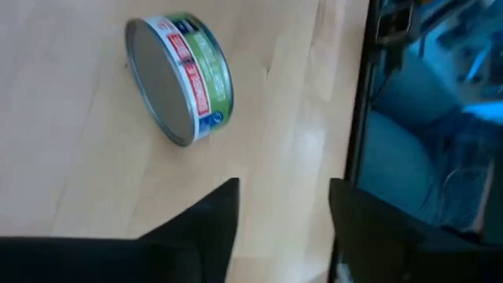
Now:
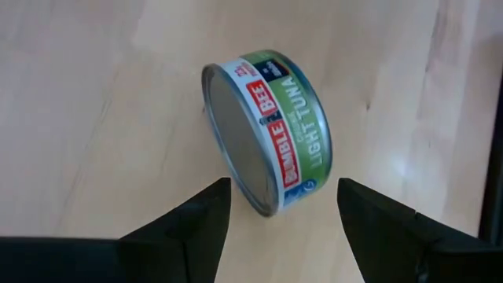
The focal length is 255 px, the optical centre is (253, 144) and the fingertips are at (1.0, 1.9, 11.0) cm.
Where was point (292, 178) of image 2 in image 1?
[204, 108]
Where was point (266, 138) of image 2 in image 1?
[183, 75]
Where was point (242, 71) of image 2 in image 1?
[162, 25]
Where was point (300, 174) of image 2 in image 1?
[210, 106]
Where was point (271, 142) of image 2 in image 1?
[187, 78]
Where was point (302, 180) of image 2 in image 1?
[212, 111]
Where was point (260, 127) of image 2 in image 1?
[178, 66]
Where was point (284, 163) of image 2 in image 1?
[197, 94]
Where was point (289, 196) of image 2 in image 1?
[203, 123]
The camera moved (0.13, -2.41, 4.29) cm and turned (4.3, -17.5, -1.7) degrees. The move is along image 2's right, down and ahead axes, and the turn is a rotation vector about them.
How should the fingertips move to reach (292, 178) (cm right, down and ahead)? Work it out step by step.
In image 1: (204, 108)
Lens distortion: small
With the camera's turn undone = (204, 108) rotated by (-4.3, 17.5, 1.7) degrees = (283, 128)
Parallax in y = 128 - 178 = -50 px
Pixels from centre = 128 - 144 = -16 px
Depth = (focal length * move down - pixels from centre * move ahead) / parallax = (255 * (-2.41) - (-16) * 4.29) / (-50) = (-614.55 - (-68.64)) / (-50) = -545.91 / (-50) = 10.9 cm
Right of the camera = (x - centre x) * depth / focal length = (292 - 253) * 10.9 / 255 = 1.7 cm
Down from the camera = (y - centre y) * depth / focal length = (178 - 144) * 10.9 / 255 = 1.5 cm
From the fingertips = (right, down, depth) - fingertips = (1.7, 1.5, 10.9) - (1.0, 1.9, 11.0) = (0.7, -0.4, -0.1) cm
Would closing now pinch that exact spot? yes
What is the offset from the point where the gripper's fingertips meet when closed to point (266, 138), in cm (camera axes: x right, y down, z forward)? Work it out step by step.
In image 1: (183, 75)
Lens distortion: small
With the camera's turn undone = (183, 75) rotated by (-4.3, 17.5, 1.7) degrees = (265, 96)
Parallax in y = 96 - 138 = -42 px
Pixels from centre = 96 - 144 = -48 px
Depth = (focal length * move down - pixels from centre * move ahead) / parallax = (255 * (-2.41) - (-48) * 4.29) / (-42) = (-614.55 - (-205.92)) / (-42) = -408.63 / (-42) = 9.7 cm
Right of the camera = (x - centre x) * depth / focal length = (266 - 253) * 9.7 / 255 = 0.5 cm
Down from the camera = (y - centre y) * depth / focal length = (138 - 144) * 9.7 / 255 = -0.2 cm
From the fingertips = (right, down, depth) - fingertips = (0.5, -0.2, 9.7) - (1.0, 1.9, 11.0) = (-0.5, -2.1, -1.3) cm
Would closing now pinch that exact spot? no
